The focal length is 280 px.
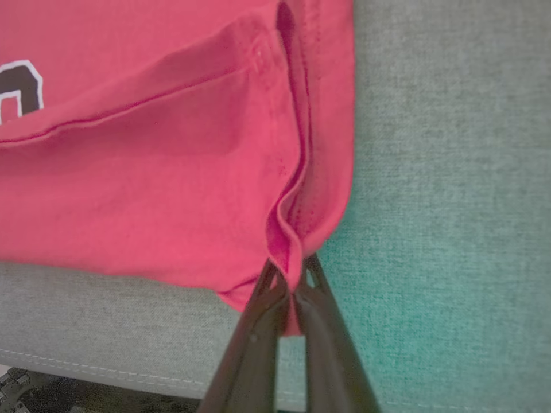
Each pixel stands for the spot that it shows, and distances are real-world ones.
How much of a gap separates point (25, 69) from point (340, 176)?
6.33 inches

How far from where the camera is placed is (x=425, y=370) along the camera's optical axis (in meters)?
0.102

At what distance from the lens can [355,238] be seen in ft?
0.353

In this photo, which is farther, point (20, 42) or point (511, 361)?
point (20, 42)

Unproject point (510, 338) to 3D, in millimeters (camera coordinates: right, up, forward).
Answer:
(85, -47, 93)

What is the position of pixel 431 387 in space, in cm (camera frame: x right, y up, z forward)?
(6.1, -7.1, 10.2)

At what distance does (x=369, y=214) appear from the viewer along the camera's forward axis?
0.106 metres

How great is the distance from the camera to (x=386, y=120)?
0.104 m

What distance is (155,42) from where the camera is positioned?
12.7cm

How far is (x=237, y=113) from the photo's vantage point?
0.113m

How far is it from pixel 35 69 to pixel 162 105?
0.081 m

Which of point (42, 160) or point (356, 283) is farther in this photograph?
point (42, 160)

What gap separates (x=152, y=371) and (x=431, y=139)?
163mm

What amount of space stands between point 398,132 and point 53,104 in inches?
6.10

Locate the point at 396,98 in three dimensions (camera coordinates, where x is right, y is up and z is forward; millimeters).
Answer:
(44, 39, 103)

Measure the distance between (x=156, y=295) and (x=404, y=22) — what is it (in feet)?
0.499

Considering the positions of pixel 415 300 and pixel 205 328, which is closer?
pixel 415 300

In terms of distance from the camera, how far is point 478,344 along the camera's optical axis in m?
0.096

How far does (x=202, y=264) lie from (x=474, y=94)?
0.118 m

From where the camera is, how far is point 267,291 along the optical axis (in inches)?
3.21

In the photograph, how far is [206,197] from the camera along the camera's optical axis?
119 mm
